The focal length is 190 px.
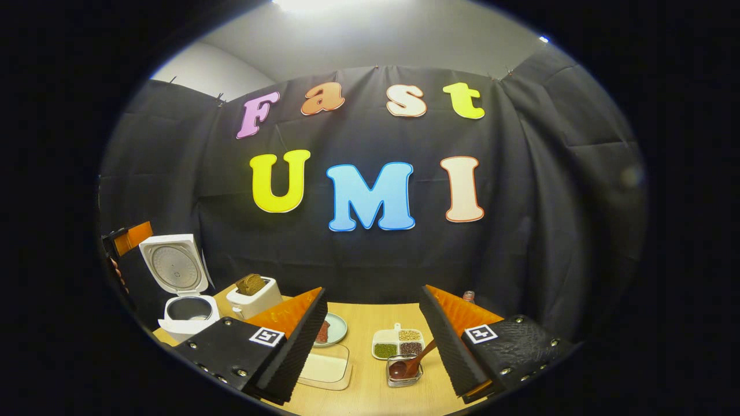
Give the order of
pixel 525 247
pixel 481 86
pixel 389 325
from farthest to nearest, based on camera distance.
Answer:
pixel 481 86 → pixel 525 247 → pixel 389 325

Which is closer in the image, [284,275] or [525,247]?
[525,247]

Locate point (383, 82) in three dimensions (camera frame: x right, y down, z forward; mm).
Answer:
(61, -764, 750)

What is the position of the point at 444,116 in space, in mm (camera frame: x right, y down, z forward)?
(346, -514, 734)

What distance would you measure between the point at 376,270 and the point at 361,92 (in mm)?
961

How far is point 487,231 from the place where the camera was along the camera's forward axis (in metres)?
0.716

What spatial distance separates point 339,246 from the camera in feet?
2.489

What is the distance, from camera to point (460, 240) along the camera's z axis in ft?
2.381

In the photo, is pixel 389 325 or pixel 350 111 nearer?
pixel 389 325

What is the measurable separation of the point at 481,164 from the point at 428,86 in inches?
21.85

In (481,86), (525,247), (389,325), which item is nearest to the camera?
(389,325)

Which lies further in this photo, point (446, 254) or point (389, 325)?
point (446, 254)

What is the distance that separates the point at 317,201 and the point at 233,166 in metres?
0.495

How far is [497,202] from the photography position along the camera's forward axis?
70.2 cm

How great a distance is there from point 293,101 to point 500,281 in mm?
1430

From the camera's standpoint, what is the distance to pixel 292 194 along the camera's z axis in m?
0.755

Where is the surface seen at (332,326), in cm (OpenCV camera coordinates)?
(-14.0, 46.0, 52.6)

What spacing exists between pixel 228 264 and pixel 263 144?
735mm

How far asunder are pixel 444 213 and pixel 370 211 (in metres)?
0.306

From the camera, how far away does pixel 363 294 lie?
75.6 cm

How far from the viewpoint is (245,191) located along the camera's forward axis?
73.6 cm

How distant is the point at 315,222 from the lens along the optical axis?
2.494 ft

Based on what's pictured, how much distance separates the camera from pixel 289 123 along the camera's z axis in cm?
74.8
